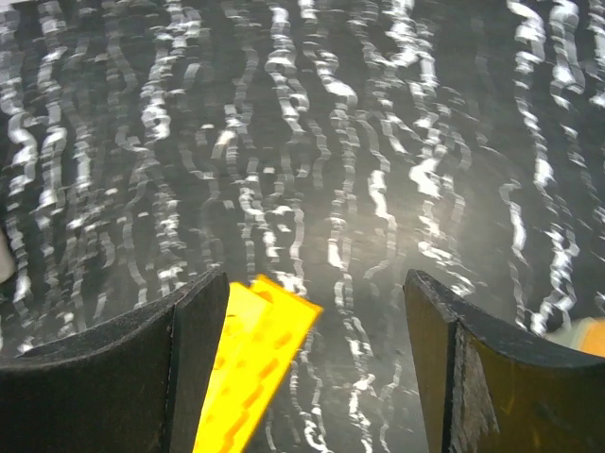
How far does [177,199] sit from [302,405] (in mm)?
269

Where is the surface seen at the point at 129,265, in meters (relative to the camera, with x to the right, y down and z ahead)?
(-0.198, 0.045, 0.485)

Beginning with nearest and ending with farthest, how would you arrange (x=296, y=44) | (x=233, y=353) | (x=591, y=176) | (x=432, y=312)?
(x=432, y=312), (x=233, y=353), (x=591, y=176), (x=296, y=44)

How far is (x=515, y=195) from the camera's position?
0.422 metres

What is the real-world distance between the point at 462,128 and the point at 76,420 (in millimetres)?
449

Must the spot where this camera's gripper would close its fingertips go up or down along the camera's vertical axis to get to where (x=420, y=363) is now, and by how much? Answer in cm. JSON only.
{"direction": "down", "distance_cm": 2.4}

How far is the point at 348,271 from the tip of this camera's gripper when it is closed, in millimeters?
300

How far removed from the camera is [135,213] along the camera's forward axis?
1.606ft

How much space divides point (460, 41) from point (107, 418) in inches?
19.36

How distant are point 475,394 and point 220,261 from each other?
41.1 cm

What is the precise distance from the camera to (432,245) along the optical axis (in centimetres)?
43.2

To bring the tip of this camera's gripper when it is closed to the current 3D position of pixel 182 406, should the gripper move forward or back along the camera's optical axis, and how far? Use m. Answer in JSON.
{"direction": "back", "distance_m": 0.041}

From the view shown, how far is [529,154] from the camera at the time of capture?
42.3 centimetres

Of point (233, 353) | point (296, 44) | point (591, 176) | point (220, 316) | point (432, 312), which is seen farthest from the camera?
point (296, 44)

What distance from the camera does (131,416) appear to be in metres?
0.082

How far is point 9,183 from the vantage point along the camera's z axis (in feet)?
1.702

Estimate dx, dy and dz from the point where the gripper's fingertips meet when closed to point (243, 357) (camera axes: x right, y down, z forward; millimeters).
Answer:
(-56, 97, 218)

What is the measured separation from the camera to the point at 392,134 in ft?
1.475

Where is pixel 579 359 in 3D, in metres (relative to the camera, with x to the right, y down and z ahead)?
(0.048, 0.023, 0.066)

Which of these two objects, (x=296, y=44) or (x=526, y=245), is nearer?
(x=526, y=245)

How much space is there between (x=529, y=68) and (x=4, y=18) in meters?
0.636

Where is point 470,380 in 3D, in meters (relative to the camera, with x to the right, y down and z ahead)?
(0.034, 0.031, 0.079)

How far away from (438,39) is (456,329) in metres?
0.447

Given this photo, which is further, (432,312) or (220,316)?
(220,316)

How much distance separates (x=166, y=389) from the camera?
9.9 centimetres

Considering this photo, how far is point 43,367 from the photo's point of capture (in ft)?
0.207

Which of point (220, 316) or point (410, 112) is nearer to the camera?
point (220, 316)
